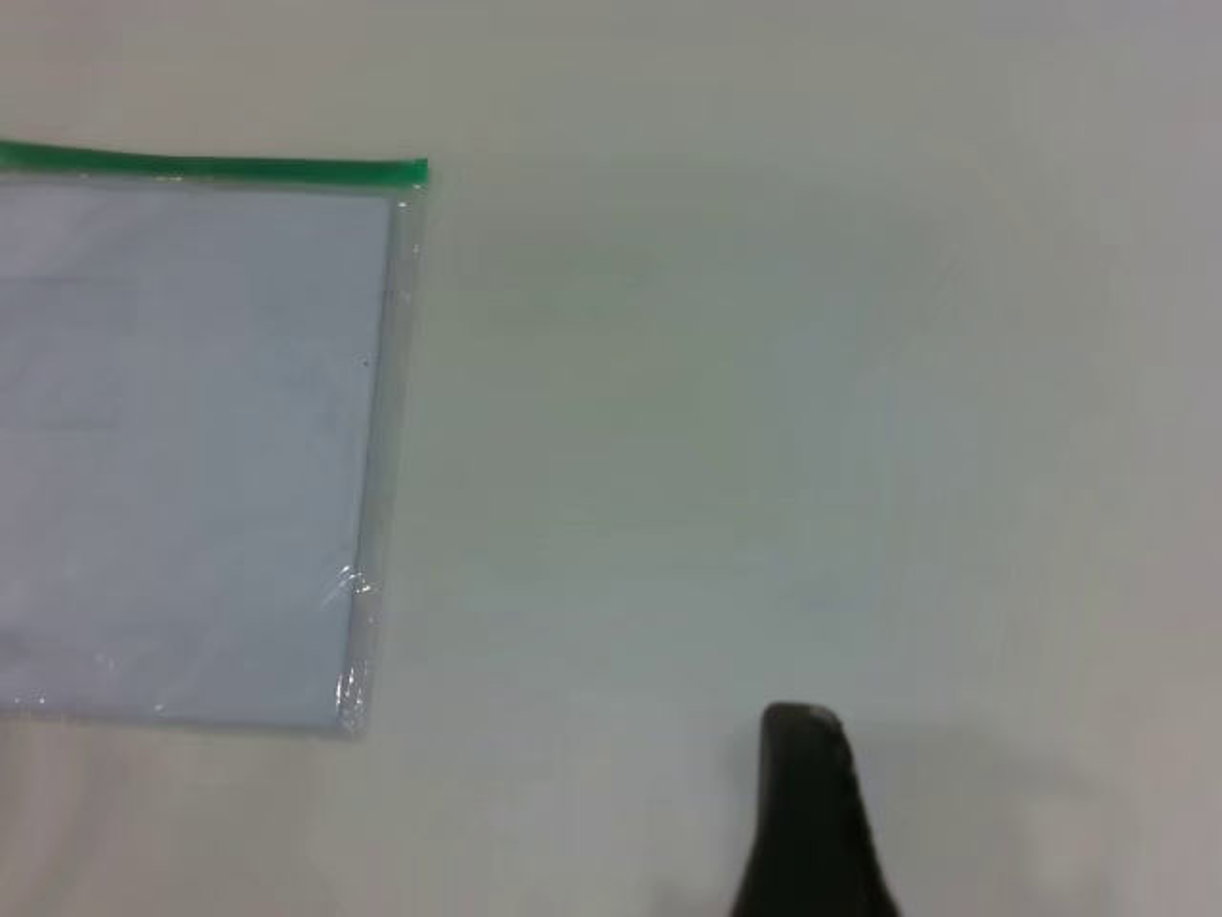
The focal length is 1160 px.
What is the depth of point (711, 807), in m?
0.428
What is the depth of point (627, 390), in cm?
46.8
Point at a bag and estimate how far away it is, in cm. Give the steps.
Pixel: (189, 440)
Opposite edges: (190, 724), (214, 159)
Apparent size = √((214 - 190)² + (724 - 159)²) = 566 px
Actual size ≈ 23.4 cm
Distance = focal length × actual size / apparent size = 1160 × 23.4 / 566 = 48.0 cm
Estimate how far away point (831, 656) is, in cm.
44.0
